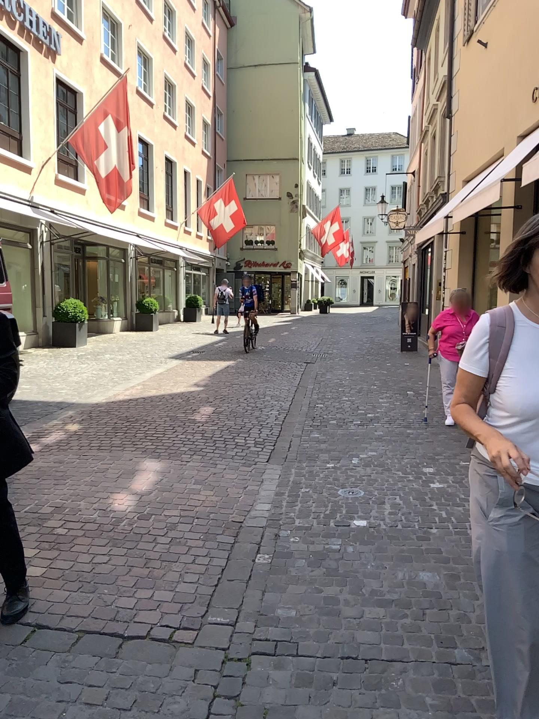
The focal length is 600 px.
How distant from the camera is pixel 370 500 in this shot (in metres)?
4.30

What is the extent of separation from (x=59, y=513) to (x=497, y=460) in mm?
3094

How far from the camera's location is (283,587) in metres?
3.08

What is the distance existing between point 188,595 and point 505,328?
2.07 metres

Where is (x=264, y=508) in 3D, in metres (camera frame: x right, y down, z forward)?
(-0.05, 1.05, 4.18)

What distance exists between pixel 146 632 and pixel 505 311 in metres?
2.04

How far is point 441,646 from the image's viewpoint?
8.37ft

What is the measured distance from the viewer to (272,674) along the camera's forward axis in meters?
2.40

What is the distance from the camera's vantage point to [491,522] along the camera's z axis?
177cm

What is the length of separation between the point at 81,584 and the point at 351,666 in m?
1.42

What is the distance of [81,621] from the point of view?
2.72m

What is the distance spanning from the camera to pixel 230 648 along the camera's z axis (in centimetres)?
256

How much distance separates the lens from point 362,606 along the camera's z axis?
288 centimetres

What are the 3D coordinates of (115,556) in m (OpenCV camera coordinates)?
(-0.87, 1.11, 3.36)

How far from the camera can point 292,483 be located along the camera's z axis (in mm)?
4695

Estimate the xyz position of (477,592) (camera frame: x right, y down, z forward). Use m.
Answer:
(1.02, 1.16, 2.95)
